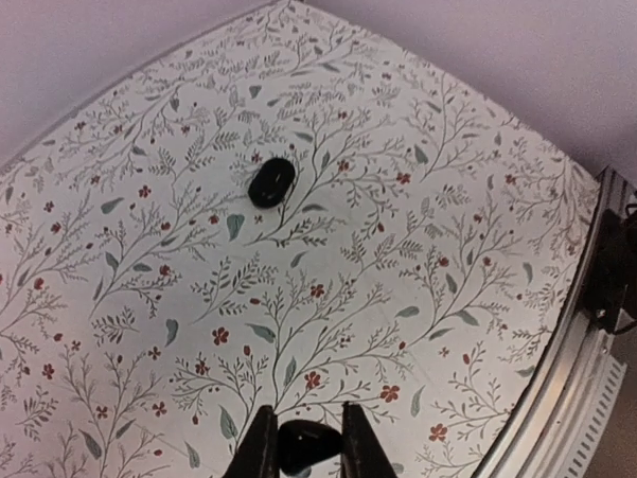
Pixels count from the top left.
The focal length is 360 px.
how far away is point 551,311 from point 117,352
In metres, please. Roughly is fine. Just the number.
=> 0.48
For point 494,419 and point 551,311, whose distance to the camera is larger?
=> point 551,311
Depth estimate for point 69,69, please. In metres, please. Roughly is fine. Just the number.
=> 0.42
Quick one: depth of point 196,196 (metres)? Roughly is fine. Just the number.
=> 0.40
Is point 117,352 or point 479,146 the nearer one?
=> point 117,352
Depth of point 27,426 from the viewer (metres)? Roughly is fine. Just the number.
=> 0.26
